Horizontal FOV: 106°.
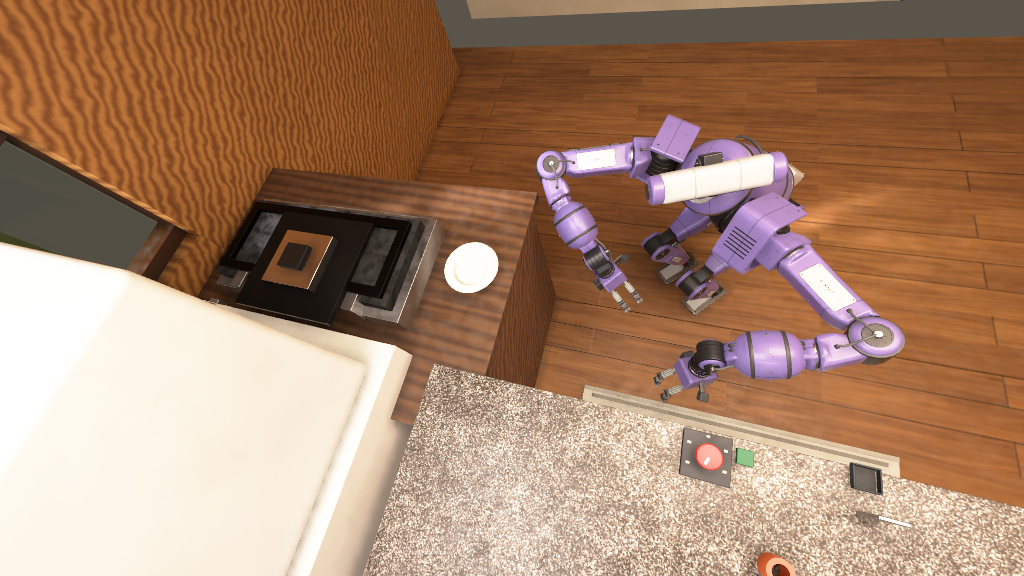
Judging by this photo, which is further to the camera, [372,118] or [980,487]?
[372,118]

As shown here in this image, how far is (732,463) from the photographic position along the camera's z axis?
889 mm

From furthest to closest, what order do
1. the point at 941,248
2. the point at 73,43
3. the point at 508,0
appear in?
the point at 508,0, the point at 941,248, the point at 73,43

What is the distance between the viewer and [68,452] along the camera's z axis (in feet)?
1.61

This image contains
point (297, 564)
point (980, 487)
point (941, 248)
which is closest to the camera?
point (297, 564)

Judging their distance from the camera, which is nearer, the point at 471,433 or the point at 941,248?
the point at 471,433

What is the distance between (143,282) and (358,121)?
5.958 feet

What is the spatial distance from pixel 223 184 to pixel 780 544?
2.02 m

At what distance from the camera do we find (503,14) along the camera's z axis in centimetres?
316.7

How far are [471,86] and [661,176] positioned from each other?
238.8 centimetres

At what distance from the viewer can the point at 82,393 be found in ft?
1.62

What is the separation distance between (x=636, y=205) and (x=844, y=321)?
4.706ft

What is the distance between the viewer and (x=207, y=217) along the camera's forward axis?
4.729 feet

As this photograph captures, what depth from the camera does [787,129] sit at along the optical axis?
7.313 ft

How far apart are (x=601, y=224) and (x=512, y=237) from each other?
3.649ft

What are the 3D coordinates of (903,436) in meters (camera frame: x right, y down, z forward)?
(1.582, 0.600, 1.562)

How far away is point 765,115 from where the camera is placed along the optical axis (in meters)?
2.30

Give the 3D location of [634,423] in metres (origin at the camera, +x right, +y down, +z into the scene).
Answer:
(0.306, 0.338, 0.965)

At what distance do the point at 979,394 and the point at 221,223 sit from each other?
3093mm

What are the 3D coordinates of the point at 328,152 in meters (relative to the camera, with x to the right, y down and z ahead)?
(-0.917, -0.677, 1.930)

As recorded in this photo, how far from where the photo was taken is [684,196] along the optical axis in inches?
40.00

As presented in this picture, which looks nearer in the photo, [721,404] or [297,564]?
[297,564]

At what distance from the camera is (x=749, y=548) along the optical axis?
2.701 ft
